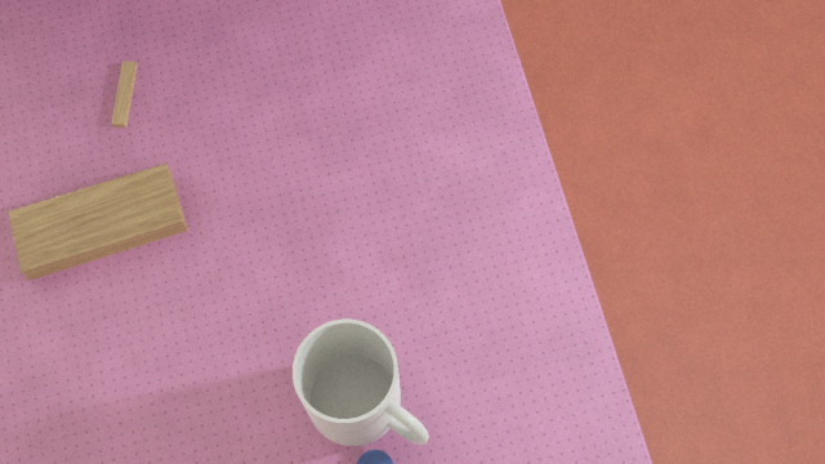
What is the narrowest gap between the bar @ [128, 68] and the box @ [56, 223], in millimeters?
60
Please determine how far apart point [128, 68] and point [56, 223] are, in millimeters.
172
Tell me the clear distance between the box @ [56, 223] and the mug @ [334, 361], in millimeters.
178
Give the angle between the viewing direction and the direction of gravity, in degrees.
21
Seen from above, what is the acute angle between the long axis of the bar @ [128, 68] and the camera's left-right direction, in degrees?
87
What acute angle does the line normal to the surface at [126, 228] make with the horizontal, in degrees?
90
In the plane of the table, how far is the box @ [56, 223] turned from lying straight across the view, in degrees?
19
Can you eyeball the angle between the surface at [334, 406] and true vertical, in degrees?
90
